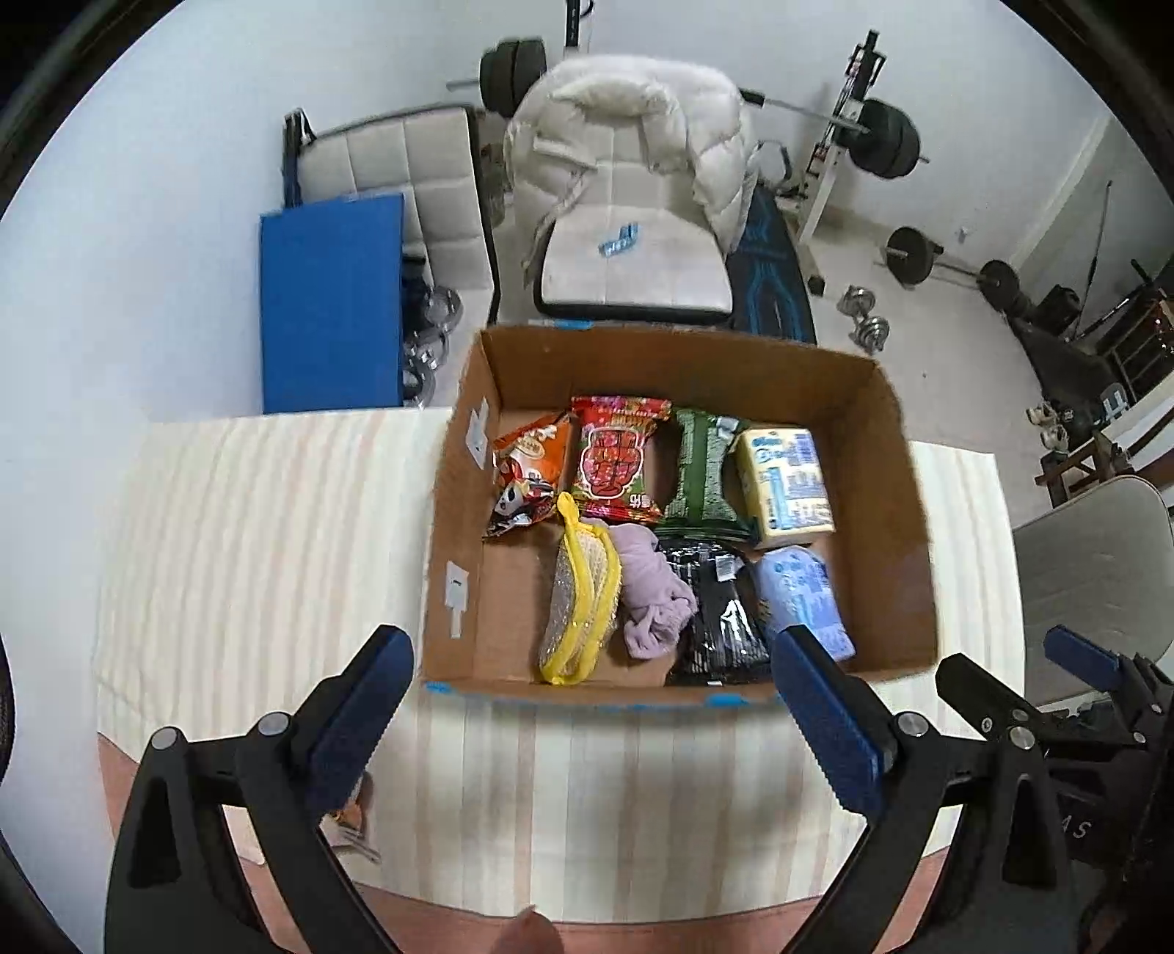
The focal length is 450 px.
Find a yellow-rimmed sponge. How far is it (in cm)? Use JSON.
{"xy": [579, 601], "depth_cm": 27.3}
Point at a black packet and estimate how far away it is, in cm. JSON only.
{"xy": [715, 609], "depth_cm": 30.7}
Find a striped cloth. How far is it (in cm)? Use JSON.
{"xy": [257, 551], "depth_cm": 34.2}
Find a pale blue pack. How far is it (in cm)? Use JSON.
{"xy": [799, 595], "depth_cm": 28.9}
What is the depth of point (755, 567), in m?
0.320
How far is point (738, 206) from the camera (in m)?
0.875
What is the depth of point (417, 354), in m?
0.759
